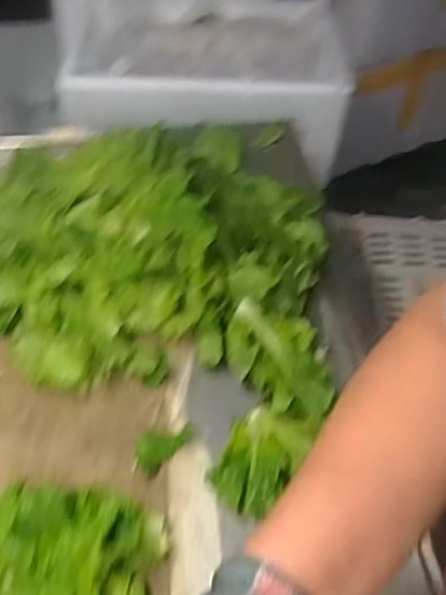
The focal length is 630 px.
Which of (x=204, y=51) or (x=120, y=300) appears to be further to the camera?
(x=204, y=51)

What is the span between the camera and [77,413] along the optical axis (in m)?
0.521

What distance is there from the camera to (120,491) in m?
0.476

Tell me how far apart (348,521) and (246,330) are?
253 mm

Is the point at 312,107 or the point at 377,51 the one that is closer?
the point at 312,107

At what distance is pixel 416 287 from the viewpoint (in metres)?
0.956

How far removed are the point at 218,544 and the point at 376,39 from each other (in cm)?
133.2

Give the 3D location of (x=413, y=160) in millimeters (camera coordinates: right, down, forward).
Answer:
(564, -417, 1952)

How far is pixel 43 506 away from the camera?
424 millimetres

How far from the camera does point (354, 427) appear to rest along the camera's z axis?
1.106ft

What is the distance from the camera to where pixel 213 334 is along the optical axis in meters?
0.549

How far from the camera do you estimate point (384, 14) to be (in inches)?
55.64

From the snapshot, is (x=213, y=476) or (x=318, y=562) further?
(x=213, y=476)

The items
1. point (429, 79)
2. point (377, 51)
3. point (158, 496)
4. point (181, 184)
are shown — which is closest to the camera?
point (158, 496)

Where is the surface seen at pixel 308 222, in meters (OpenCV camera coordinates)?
(0.080, -0.074, 0.617)

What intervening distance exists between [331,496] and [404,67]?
59.98 inches

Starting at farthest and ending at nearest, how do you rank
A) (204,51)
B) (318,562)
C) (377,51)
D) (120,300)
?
(377,51), (204,51), (120,300), (318,562)

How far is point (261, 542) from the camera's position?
290mm

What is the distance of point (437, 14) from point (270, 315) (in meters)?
1.219

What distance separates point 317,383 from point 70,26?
0.884m

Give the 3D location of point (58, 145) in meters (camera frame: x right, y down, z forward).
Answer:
(-0.201, -0.186, 0.737)

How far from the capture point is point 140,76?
35.76 inches

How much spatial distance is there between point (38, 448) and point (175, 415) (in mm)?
114
